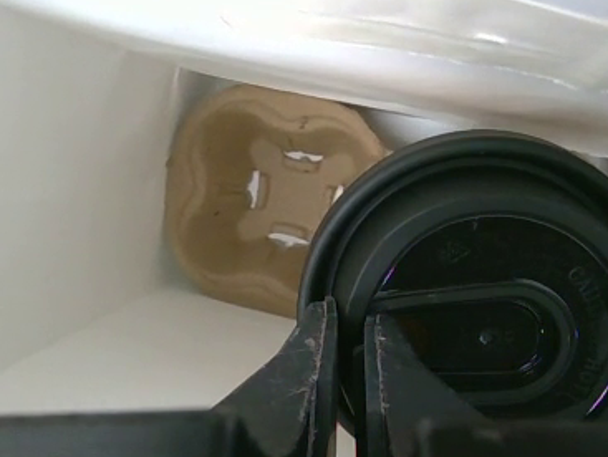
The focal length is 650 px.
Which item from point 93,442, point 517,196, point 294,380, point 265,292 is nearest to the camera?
point 93,442

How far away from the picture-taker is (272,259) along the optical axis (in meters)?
0.349

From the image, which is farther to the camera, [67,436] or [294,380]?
[294,380]

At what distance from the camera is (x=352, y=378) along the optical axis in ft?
0.464

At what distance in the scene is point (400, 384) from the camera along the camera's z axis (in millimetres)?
93

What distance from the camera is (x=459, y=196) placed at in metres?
0.135

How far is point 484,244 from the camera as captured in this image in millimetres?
137

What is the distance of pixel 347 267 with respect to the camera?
146 millimetres

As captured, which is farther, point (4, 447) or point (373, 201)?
point (373, 201)

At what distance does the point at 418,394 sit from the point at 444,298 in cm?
5.3

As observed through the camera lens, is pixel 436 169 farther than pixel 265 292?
No

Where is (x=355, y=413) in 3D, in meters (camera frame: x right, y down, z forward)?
(0.011, 0.041, 0.141)

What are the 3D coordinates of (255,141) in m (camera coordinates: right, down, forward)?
(-0.025, -0.046, 0.350)

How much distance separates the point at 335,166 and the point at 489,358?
0.711ft

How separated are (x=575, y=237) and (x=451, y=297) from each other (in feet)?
0.096

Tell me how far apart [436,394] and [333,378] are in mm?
27

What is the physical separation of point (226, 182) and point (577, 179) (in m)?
0.233

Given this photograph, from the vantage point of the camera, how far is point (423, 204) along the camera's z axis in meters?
0.137

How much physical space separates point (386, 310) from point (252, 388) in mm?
54

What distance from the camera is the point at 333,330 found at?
0.125 m

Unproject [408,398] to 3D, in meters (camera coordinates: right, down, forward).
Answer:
(0.014, 0.023, 0.087)

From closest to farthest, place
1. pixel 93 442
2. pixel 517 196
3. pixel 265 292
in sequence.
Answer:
pixel 93 442 → pixel 517 196 → pixel 265 292

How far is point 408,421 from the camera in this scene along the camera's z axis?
7.9 cm
